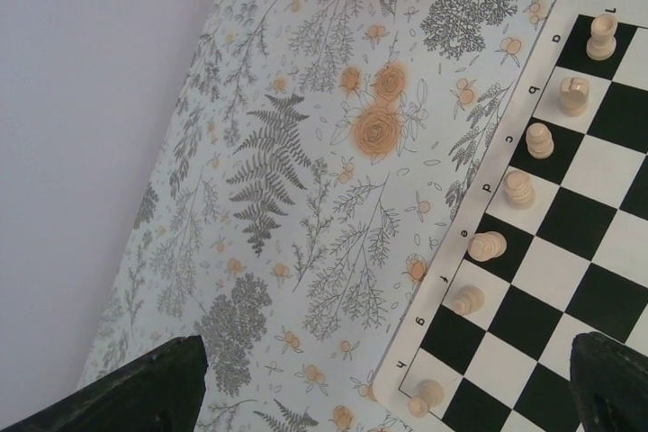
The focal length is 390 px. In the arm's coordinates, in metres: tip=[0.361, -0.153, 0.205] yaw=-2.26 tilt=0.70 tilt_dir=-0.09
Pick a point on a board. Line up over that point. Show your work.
Board: at (627, 265)
Where the gripper would land: (509, 295)
Gap right in the image: about 0.071 m
Gap up in the image: about 0.019 m
Image right, in the arm's axes = (cos(yaw), sin(yaw)) = (cos(-2.26), sin(-2.26)) = (-0.636, -0.772)
Image up, in the arm's axes = (-sin(yaw), cos(yaw)) = (0.772, -0.636)
Move = gap right * image right + gap up * image up = 0.071 * (-0.636, -0.772) + 0.019 * (0.772, -0.636) = (-0.030, -0.067) m
New position = tip + move = (0.361, -0.153) + (-0.030, -0.067) = (0.331, -0.220) m
Length of the move = sqrt((-0.030)^2 + (-0.067)^2) = 0.073 m
Lined up before the move (within 0.02 m)? 0.073 >= 0.02, so no
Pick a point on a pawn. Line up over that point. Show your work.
Pawn: at (428, 396)
Where the gripper would land: (509, 295)
Gap right in the image: about -0.059 m
Gap up in the image: about -0.072 m
Image right, in the arm's axes = (cos(yaw), sin(yaw)) = (cos(-2.26), sin(-2.26)) = (-0.636, -0.772)
Image up, in the arm's axes = (-sin(yaw), cos(yaw)) = (0.772, -0.636)
Move = gap right * image right + gap up * image up = -0.059 * (-0.636, -0.772) + (-0.072) * (0.772, -0.636) = (-0.018, 0.091) m
New position = tip + move = (0.361, -0.153) + (-0.018, 0.091) = (0.343, -0.062) m
Length of the move = sqrt((-0.018)^2 + 0.091^2) = 0.093 m
Lined up before the move (within 0.02 m)? 0.093 >= 0.02, so no
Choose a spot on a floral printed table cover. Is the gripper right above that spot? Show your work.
Floral printed table cover: at (344, 98)
Where the gripper would land: (509, 295)
Gap right in the image: about -0.130 m
Gap up in the image: about 0.167 m
Image right, in the arm's axes = (cos(yaw), sin(yaw)) = (cos(-2.26), sin(-2.26)) = (-0.636, -0.772)
Image up, in the arm's axes = (-sin(yaw), cos(yaw)) = (0.772, -0.636)
Move = gap right * image right + gap up * image up = -0.130 * (-0.636, -0.772) + 0.167 * (0.772, -0.636) = (0.212, -0.006) m
New position = tip + move = (0.361, -0.153) + (0.212, -0.006) = (0.573, -0.159) m
Length of the move = sqrt(0.212^2 + (-0.006)^2) = 0.212 m
Lined up (within 0.02 m)? 0.212 >= 0.02, so no
